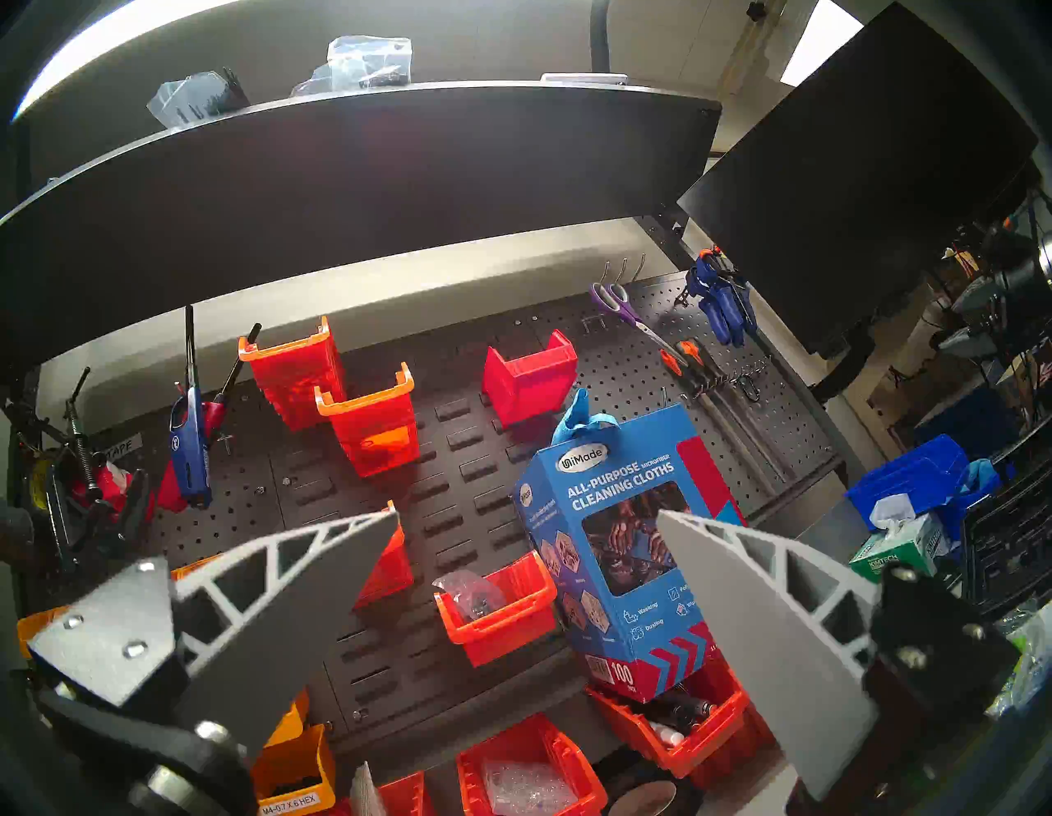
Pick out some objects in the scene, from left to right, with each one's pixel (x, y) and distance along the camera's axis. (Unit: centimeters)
- clear plastic bag: [195, 98]; 37.7 cm
- red plastic bin: [288, 374]; 44.1 cm
- clear plastic bag: [355, 62]; 45.2 cm
- red plastic bin: [377, 432]; 43.5 cm
- red plastic bin: [392, 573]; 36.3 cm
- clear plastic bag: [475, 597]; 39.1 cm
- clear plastic bag: [513, 789]; 30.7 cm
- red plastic bin: [520, 389]; 52.0 cm
- red plastic bin: [530, 591]; 40.2 cm
- red plastic bin: [535, 739]; 39.3 cm
- blue clamp: [577, 419]; 45.2 cm
- purple scissors: [613, 299]; 66.0 cm
- red plastic bin: [714, 682]; 36.4 cm
- red plastic bin: [754, 734]; 36.8 cm

